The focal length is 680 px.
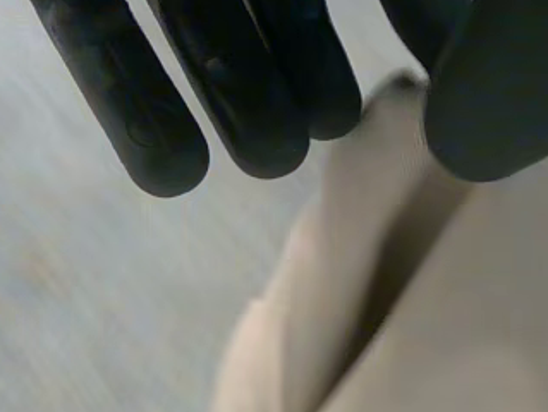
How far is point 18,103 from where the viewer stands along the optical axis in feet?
2.302

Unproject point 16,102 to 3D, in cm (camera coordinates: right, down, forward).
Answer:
(-25.6, -10.5, 70.2)

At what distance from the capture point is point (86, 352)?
676 millimetres

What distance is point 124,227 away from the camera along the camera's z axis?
690mm

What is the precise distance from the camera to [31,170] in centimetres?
69.4

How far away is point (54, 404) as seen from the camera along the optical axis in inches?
26.41

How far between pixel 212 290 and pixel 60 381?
0.165 metres

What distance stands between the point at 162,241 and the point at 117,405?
163mm

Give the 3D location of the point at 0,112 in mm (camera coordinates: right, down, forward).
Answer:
(-271, -94, 701)

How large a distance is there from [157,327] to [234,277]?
88 mm

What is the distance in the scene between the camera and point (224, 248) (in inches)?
27.18

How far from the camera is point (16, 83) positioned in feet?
2.310

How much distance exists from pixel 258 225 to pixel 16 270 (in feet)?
0.777

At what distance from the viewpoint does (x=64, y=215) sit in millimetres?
690

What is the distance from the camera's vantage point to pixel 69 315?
67.9 cm

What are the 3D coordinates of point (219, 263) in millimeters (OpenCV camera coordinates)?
(-53, 57, 689)
